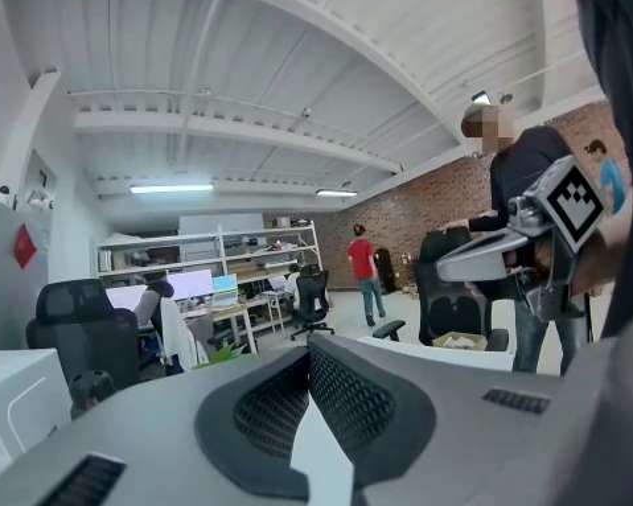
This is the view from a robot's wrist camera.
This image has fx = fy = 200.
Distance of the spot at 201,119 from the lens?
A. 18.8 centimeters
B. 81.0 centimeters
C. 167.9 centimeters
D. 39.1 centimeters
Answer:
C. 167.9 centimeters
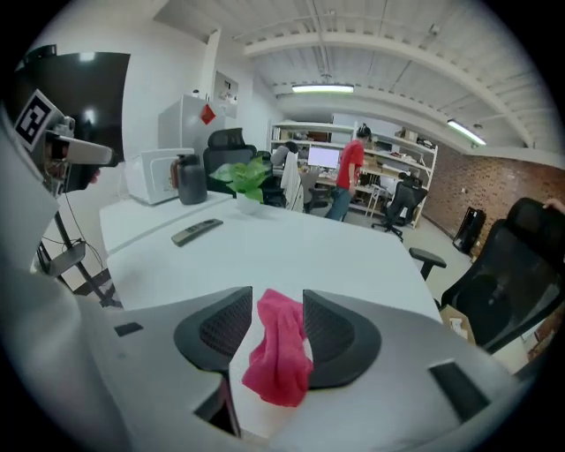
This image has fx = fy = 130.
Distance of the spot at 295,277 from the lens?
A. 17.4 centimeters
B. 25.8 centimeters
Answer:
B. 25.8 centimeters
